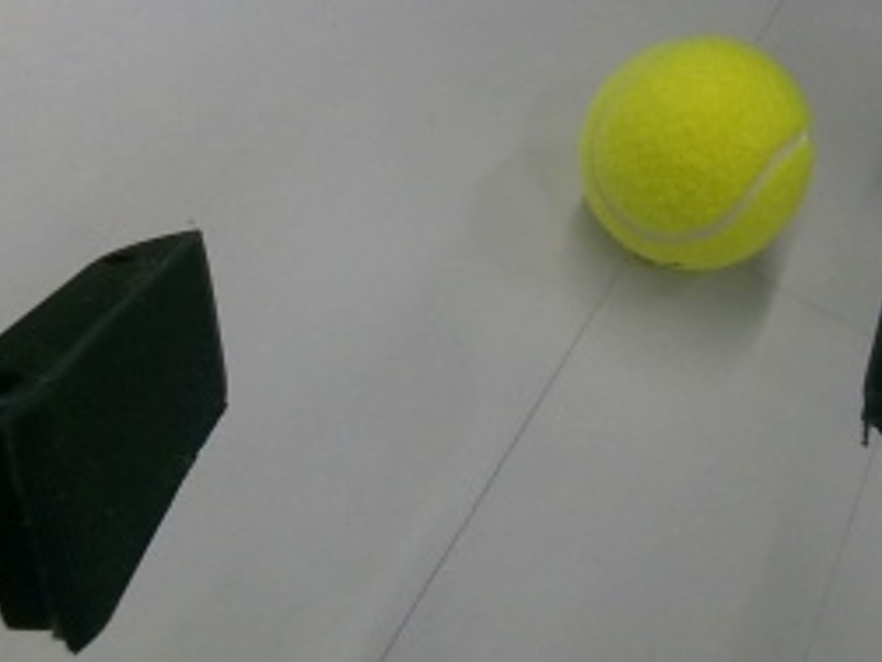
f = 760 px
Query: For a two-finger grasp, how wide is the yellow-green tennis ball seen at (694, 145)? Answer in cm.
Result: About 6.1 cm across.
